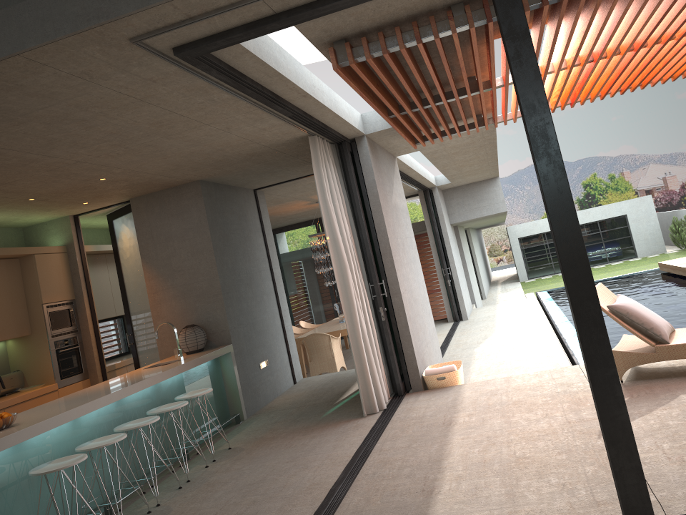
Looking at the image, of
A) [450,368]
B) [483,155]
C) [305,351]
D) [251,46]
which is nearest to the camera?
[251,46]

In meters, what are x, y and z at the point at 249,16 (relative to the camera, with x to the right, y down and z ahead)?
(-0.51, -1.32, 3.38)

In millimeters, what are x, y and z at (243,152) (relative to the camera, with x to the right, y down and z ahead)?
(-1081, -1136, 6774)

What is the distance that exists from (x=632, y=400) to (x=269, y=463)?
3.04m

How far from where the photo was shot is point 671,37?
5074mm

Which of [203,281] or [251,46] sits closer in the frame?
[251,46]

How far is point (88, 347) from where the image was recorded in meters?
8.23

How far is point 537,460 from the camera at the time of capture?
4.31 metres

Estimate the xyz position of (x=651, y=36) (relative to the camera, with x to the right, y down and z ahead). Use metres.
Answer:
(2.57, -1.84, 5.16)

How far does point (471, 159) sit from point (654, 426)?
25.3 ft

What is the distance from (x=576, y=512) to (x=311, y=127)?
403cm

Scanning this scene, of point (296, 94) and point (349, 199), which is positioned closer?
point (296, 94)

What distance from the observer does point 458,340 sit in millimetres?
12288

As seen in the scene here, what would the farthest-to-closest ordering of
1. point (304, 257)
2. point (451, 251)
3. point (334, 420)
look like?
point (304, 257), point (451, 251), point (334, 420)

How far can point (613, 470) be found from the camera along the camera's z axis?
2945 mm

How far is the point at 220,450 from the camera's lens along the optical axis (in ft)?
21.2

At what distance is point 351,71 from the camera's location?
4487mm

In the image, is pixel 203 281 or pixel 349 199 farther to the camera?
pixel 203 281

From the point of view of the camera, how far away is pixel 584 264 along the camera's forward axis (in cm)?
294

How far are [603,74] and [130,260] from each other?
6.23m

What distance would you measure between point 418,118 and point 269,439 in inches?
140

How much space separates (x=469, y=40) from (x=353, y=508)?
133 inches

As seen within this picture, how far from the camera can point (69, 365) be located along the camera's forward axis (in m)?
7.94
